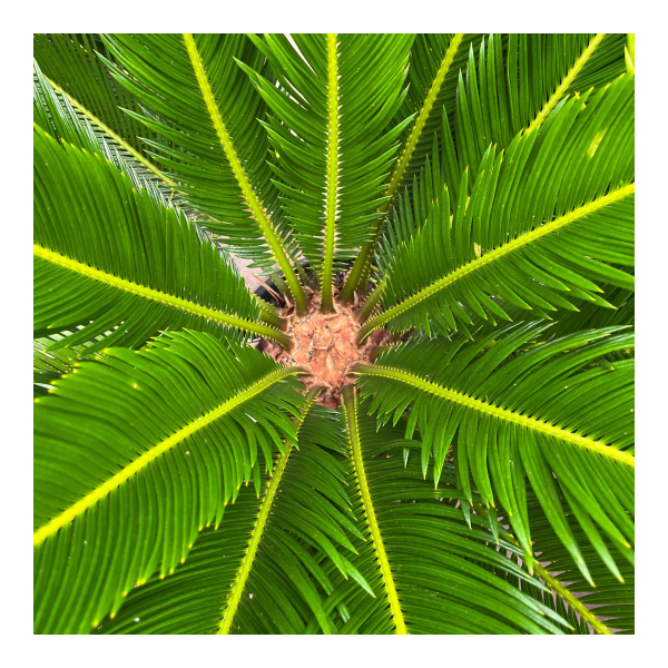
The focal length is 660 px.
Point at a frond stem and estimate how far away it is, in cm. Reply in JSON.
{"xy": [243, 177], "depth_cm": 69.6}
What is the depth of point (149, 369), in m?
0.54
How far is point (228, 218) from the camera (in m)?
0.72
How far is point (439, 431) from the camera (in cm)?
59.2
